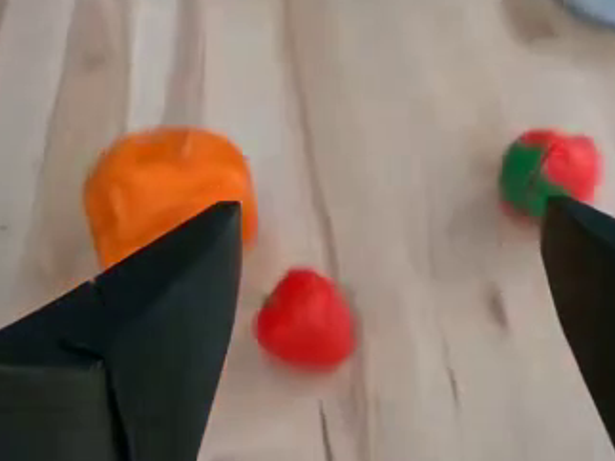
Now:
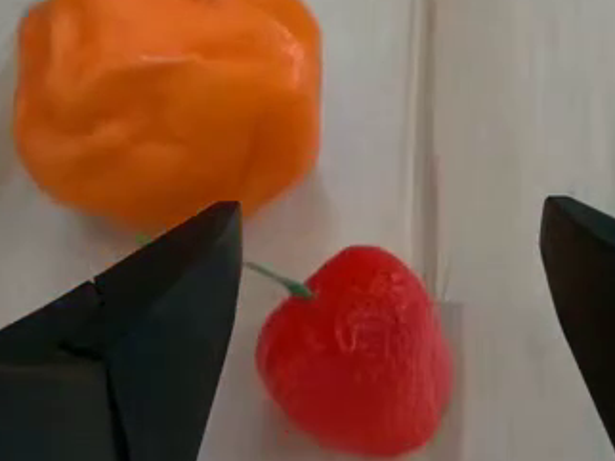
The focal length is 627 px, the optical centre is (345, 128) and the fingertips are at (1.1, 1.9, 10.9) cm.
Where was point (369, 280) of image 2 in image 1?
[303, 285]
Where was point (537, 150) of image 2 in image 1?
[381, 184]
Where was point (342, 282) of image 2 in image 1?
[289, 290]
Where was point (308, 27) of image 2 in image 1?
[239, 159]
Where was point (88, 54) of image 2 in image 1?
[136, 212]
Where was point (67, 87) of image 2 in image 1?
[130, 230]
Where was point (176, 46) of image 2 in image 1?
[179, 196]
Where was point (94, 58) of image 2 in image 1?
[140, 214]
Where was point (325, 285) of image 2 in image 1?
[281, 294]
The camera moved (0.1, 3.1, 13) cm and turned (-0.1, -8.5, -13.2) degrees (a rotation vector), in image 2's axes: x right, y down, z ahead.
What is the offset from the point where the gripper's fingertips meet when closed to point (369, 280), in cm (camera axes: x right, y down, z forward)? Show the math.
Same point in image 1: (303, 285)
Lens distortion: small
Without the rotation = (303, 285) rotated by (0.1, 8.5, 13.2) degrees = (361, 280)
Parallax in x = 361 - 369 = -8 px, too small to triangulate
Depth ≈ 12.7 cm
Right of the camera = (x - centre x) * depth / focal length = (369 - 345) * 12.7 / 627 = 0.5 cm
Down from the camera = (y - centre y) * depth / focal length = (280 - 128) * 12.7 / 627 = 3.1 cm
From the fingertips = (right, down, depth) - fingertips = (0.5, 3.1, 12.7) - (1.1, 1.9, 10.9) = (-0.6, 1.2, 1.8) cm
Is that point where the fingertips would close? maybe
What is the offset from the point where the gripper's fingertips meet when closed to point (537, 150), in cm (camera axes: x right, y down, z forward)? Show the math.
Same point in image 1: (381, 184)
Lens distortion: small
Without the rotation = (381, 184) rotated by (0.1, 8.5, 13.2) degrees = (461, 202)
Parallax in x = 461 - 537 = -76 px
Pixels from centre = 461 - 345 = 116 px
Depth = (focal length * move right - pixels from centre * move ahead) / parallax = (627 * 0.1 - 116 * 13) / (-76) = (62.7 - 1508) / (-76) = -1445.3 / (-76) = 19.0 cm
Right of the camera = (x - centre x) * depth / focal length = (537 - 345) * 19.0 / 627 = 5.8 cm
Down from the camera = (y - centre y) * depth / focal length = (150 - 128) * 19.0 / 627 = 0.7 cm
From the fingertips = (right, down, depth) - fingertips = (5.8, 0.7, 19.0) - (1.1, 1.9, 10.9) = (4.7, -1.2, 8.1) cm
Is that point where the fingertips would close? no
